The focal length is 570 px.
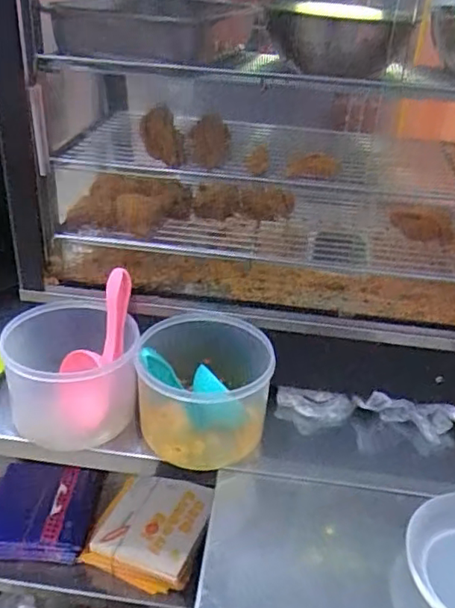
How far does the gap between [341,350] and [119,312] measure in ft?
0.990

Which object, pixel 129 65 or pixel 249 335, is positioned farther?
pixel 249 335

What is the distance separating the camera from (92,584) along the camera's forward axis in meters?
1.012

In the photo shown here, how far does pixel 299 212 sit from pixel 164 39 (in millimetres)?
323

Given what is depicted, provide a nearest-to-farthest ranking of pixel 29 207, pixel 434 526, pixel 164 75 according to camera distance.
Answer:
1. pixel 434 526
2. pixel 164 75
3. pixel 29 207

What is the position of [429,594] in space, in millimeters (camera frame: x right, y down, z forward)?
(202, 290, 589)

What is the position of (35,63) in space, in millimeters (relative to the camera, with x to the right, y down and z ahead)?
(-228, -284, 667)

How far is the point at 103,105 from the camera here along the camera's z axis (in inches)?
30.83

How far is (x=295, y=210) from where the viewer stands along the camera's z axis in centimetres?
88.1

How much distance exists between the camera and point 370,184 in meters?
0.866

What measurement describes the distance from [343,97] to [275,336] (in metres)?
0.389

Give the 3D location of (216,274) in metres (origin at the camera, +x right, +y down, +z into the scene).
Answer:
(-0.016, -0.044, 0.844)

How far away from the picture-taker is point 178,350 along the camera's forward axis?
76.8 centimetres

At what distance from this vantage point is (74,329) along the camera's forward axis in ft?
2.581

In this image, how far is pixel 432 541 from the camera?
617 millimetres

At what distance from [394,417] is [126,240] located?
0.445 m

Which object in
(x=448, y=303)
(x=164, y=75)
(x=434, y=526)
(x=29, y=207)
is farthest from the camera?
(x=29, y=207)

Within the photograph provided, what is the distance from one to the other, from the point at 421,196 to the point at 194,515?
0.640 meters

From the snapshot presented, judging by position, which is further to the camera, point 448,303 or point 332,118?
point 332,118

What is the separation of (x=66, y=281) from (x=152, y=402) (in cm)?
22.5

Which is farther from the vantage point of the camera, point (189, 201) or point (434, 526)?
point (189, 201)

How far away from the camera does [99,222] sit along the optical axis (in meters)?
0.814

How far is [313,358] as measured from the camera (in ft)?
2.572
